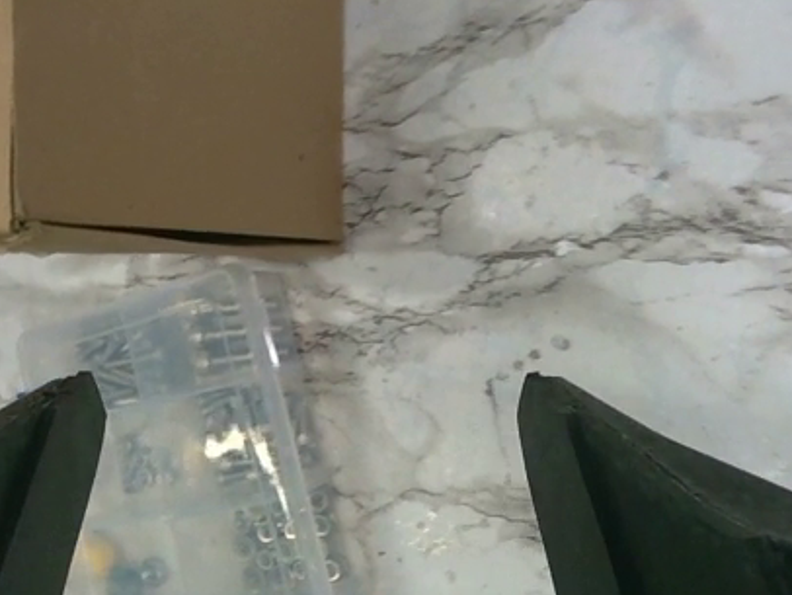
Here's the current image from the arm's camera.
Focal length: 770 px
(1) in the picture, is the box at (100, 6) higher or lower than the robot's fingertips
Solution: higher
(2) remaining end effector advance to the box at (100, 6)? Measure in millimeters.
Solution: 112 mm
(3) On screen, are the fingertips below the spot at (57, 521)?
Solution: no
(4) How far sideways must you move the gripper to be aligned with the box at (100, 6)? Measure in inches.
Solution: left by 2.3 in
